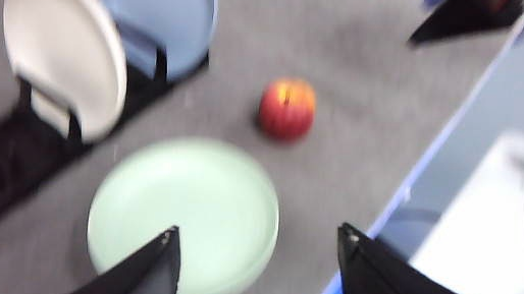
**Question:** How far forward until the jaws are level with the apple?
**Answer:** Roughly 42.9 centimeters.

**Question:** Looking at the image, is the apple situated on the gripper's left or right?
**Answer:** Right.

